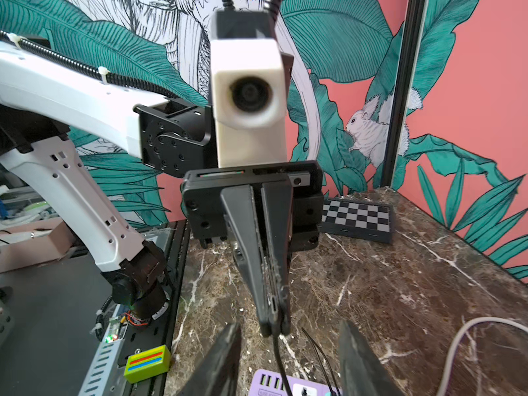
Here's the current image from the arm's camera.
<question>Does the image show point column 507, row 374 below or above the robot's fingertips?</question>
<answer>below</answer>
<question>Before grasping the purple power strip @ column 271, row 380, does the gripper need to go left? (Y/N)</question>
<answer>Y</answer>
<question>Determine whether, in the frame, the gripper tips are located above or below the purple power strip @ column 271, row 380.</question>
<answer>above</answer>
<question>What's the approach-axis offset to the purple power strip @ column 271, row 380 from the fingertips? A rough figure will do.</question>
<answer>12 cm</answer>
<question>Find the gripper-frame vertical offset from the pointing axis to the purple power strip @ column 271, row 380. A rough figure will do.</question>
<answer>27 cm down</answer>
